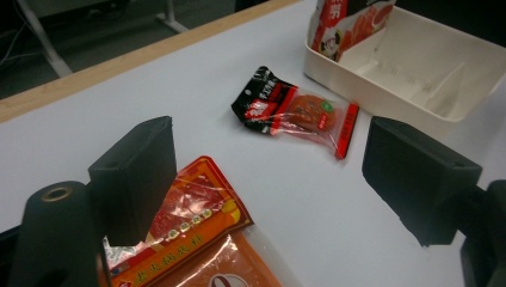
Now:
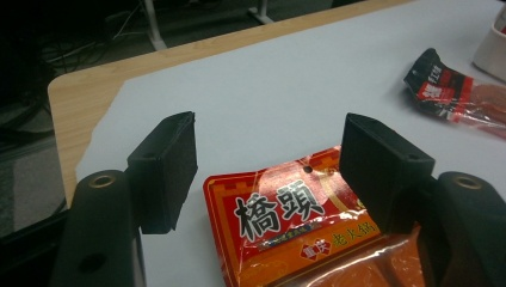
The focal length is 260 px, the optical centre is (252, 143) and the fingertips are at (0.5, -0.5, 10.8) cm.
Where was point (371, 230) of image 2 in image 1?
[173, 259]
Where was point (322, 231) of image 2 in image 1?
[129, 271]
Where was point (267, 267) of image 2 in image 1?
out of view
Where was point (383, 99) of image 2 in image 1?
[219, 122]
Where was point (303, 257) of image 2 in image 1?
out of view
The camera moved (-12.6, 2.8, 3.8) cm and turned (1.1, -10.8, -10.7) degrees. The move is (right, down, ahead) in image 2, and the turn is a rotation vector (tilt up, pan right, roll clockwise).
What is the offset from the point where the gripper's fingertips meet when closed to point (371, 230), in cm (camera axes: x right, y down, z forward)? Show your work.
In image 1: (173, 259)
Lens distortion: small
Corrected for the turn = (173, 259) rotated by (-1.1, 10.8, 10.7) degrees = (204, 248)
Shift in x = 204 - 371 = -167 px
Pixels from centre = 204 - 252 = -48 px
Depth = (focal length * move right - pixels from centre * move ahead) / shift = (260 * (-12.6) - (-48) * 3.8) / (-167) = (-3276 - (-182.4)) / (-167) = -3093.6 / (-167) = 18.5 cm
Right of the camera = (x - centre x) * depth / focal length = (371 - 252) * 18.5 / 260 = 8.5 cm
Down from the camera = (y - centre y) * depth / focal length = (230 - 143) * 18.5 / 260 = 6.2 cm
From the fingertips = (right, down, depth) - fingertips = (8.5, 6.2, 18.5) - (0.5, -0.5, 10.8) = (8.0, 6.7, 7.7) cm
Between the fingers? no
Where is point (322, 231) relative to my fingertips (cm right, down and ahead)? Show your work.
In image 1: (129, 271)
Lens distortion: small
Corrected for the turn = (129, 271) rotated by (-1.1, 10.8, 10.7) degrees = (164, 248)
Shift in x = 164 - 322 = -158 px
Pixels from centre = 164 - 252 = -88 px
Depth = (focal length * move right - pixels from centre * move ahead) / shift = (260 * (-12.6) - (-88) * 3.8) / (-158) = (-3276 - (-334.4)) / (-158) = -2941.6 / (-158) = 18.6 cm
Right of the camera = (x - centre x) * depth / focal length = (322 - 252) * 18.6 / 260 = 5.0 cm
Down from the camera = (y - centre y) * depth / focal length = (231 - 143) * 18.6 / 260 = 6.3 cm
From the fingertips = (right, down, depth) - fingertips = (5.0, 6.3, 18.6) - (0.5, -0.5, 10.8) = (4.5, 6.8, 7.8) cm
Between the fingers? no
